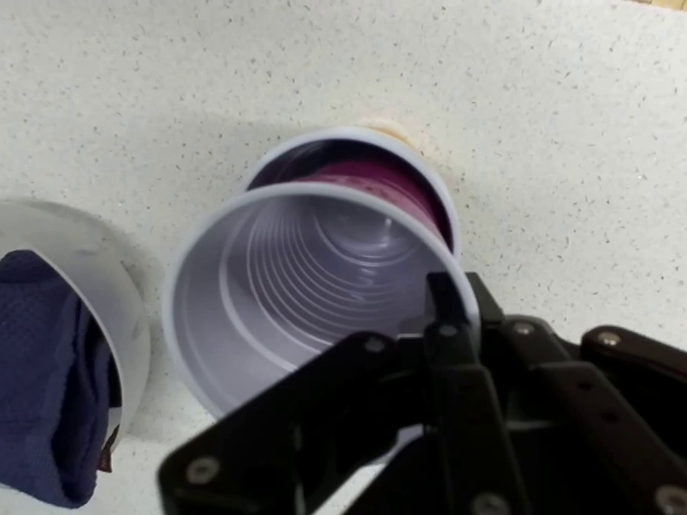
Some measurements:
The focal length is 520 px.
depth to point (459, 358) - 0.11 m
camera range to point (265, 34) - 0.31 m
farther target (point (33, 217), point (137, 298)) - point (137, 298)
viewer distance to point (205, 315) - 0.18 m
depth at point (132, 356) - 0.35 m
distance between point (33, 217) and point (474, 96) - 0.27 m
depth to point (474, 96) - 0.30 m
